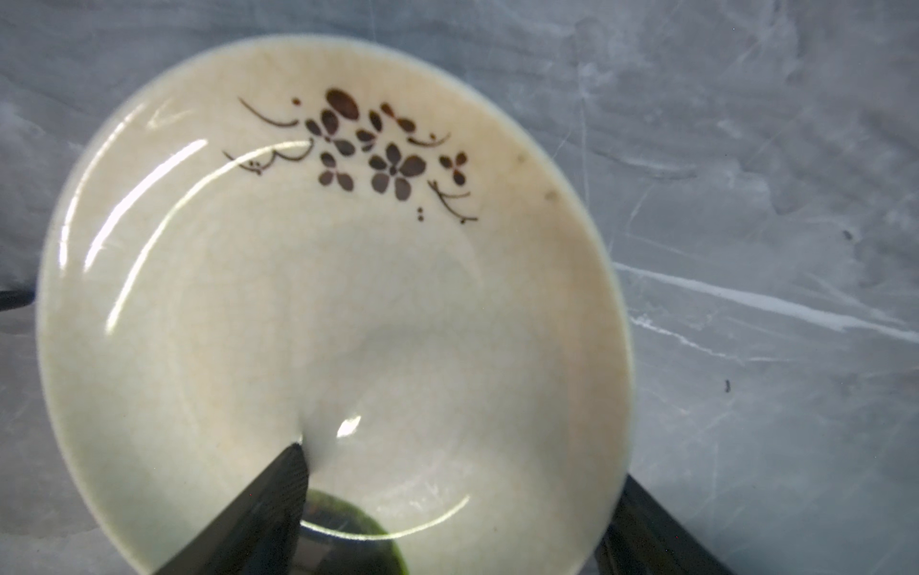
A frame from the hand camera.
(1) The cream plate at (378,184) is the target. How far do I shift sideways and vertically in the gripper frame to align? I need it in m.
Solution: Left by 0.017 m / up by 0.070 m.
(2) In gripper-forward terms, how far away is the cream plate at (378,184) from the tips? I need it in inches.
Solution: Approximately 0.9 in.
